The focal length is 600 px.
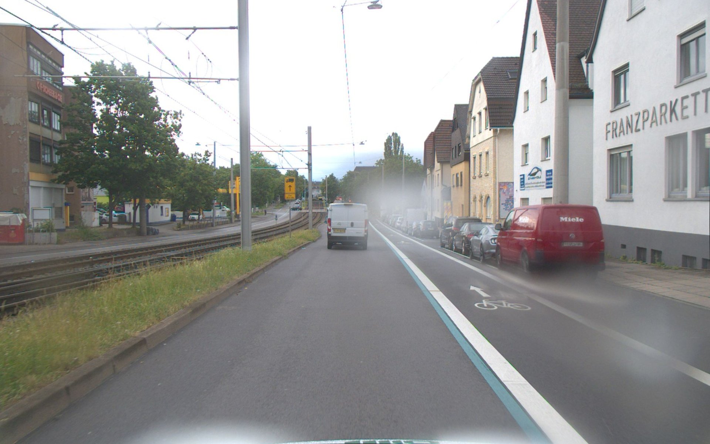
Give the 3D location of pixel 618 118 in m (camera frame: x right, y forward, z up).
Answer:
(9.46, 21.88, 3.48)

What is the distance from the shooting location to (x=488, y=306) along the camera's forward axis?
35.0 ft

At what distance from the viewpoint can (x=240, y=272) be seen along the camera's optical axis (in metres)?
14.6

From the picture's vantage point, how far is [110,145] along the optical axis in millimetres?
52418

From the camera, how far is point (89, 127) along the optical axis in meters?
53.0

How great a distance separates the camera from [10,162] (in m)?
47.3

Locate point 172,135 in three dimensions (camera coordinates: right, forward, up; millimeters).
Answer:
(-19133, 60685, 8015)

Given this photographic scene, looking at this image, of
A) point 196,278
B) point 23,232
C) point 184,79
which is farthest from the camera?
point 23,232

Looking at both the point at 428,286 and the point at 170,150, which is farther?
the point at 170,150

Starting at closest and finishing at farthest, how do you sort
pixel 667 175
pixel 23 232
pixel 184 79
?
pixel 667 175 → pixel 184 79 → pixel 23 232

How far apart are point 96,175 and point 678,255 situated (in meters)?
46.9

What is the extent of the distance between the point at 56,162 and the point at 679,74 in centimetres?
4984

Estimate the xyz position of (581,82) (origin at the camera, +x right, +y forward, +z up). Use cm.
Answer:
(1037, 2810, 610)

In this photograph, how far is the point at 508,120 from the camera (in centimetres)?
4376

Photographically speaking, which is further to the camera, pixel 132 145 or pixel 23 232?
pixel 132 145

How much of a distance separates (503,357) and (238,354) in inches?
120

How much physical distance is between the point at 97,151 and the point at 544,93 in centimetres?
3942

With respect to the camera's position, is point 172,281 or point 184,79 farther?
point 184,79

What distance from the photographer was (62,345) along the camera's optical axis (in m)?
5.74

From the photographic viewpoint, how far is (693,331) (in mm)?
8492

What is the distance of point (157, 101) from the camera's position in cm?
5520

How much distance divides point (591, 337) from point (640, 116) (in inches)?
569

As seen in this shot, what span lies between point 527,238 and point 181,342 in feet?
33.3
